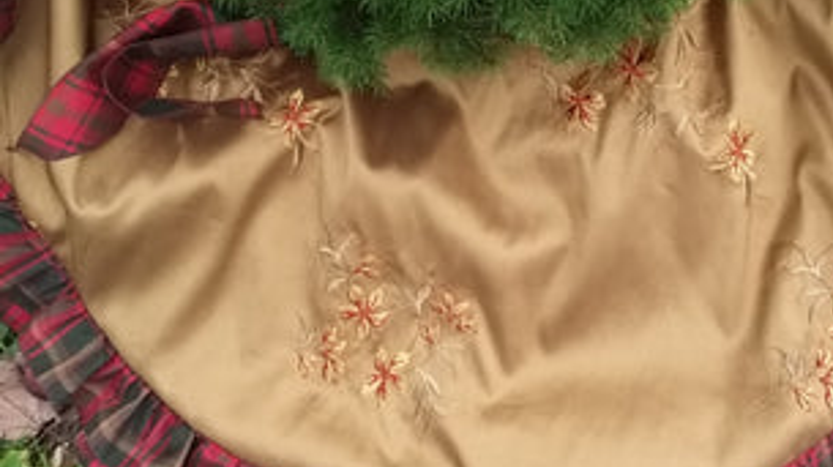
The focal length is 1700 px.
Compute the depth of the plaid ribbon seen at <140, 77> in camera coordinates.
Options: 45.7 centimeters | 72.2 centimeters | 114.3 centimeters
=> 114.3 centimeters
